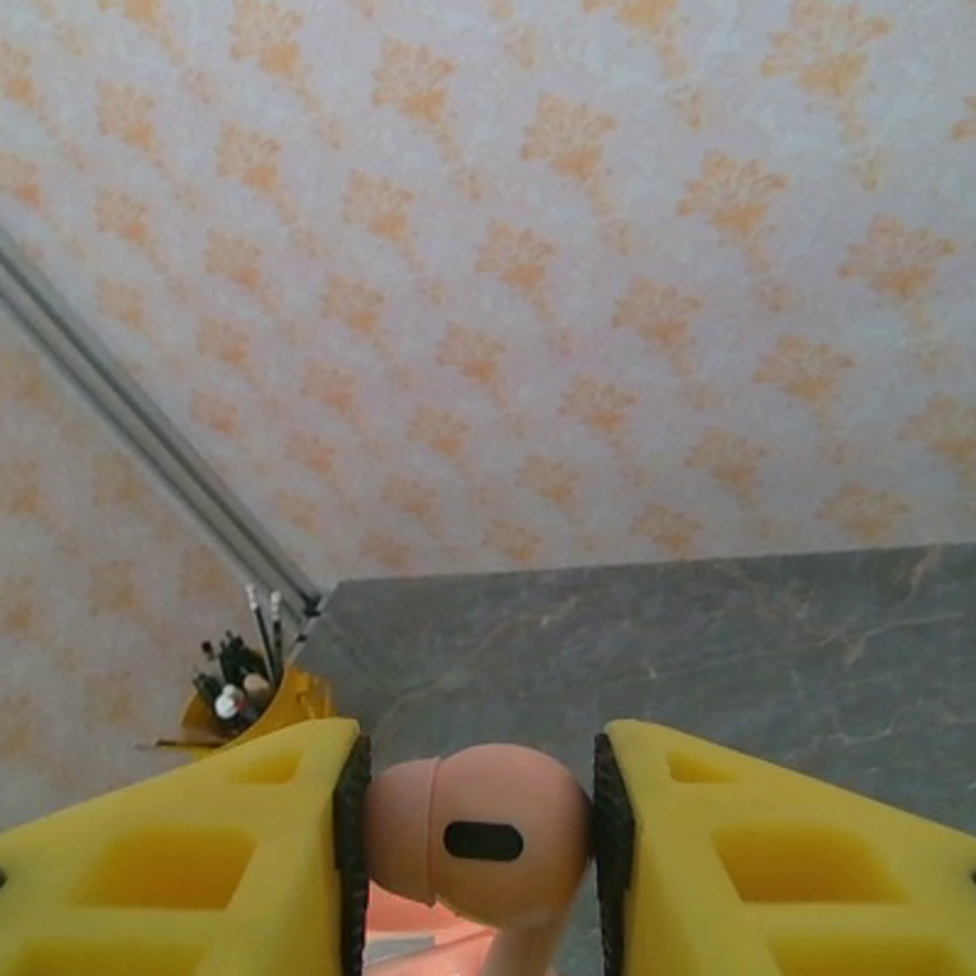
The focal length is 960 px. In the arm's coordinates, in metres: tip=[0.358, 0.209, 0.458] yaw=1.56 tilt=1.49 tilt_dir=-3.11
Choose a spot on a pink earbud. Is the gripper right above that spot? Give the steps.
Pink earbud: pixel (478, 830)
Spot straight below the gripper: (488, 765)
Gap right in the image ≈ 0.000 m
Gap up in the image ≈ -0.008 m
Image right, in the arm's axes = (cos(yaw), sin(yaw)) = (cos(1.56), sin(1.56)) = (0.011, 1.000)
Image up, in the arm's axes = (-sin(yaw), cos(yaw)) = (-1.000, 0.011)
Move = gap right × image right + gap up × image up = 0.000 × (0.011, 1.000) + (-0.008) × (-1.000, 0.011) = (0.008, 0.000) m
Goal = tip + move = (0.358, 0.209) + (0.008, 0.000) = (0.366, 0.209) m
Distance to move = √(0.008² + 0.000²) = 0.008 m
Lined up (within 0.02 m)? 0.008 < 0.02, so yes
